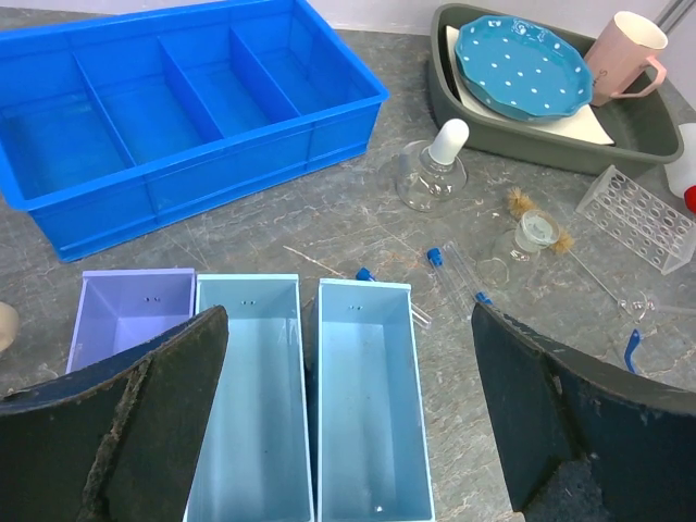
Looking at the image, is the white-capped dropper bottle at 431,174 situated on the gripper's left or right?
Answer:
Right, I think.
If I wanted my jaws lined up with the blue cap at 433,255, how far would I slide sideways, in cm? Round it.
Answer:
It comes to 8 centimeters right.
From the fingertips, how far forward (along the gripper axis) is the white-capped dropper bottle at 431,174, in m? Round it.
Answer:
That'd be 0.27 meters.
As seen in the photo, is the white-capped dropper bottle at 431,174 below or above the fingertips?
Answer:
In the photo, the white-capped dropper bottle at 431,174 is above the fingertips.
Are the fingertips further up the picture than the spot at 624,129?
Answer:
No.
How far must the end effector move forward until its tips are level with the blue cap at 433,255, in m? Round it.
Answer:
Close to 0.21 meters.
